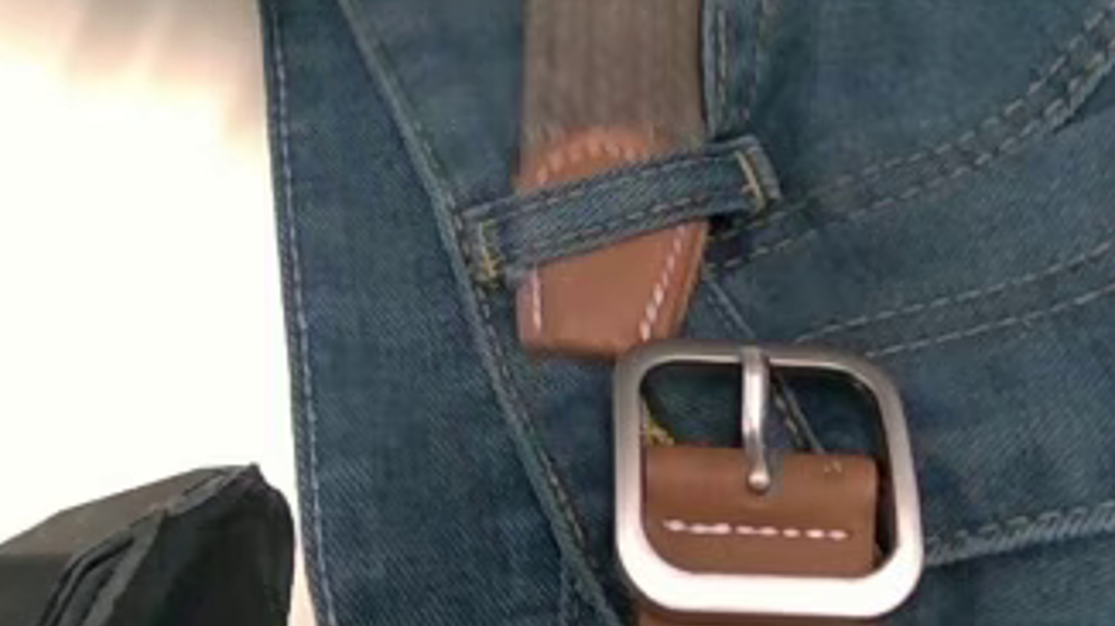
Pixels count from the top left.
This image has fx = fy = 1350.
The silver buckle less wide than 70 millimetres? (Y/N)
Y
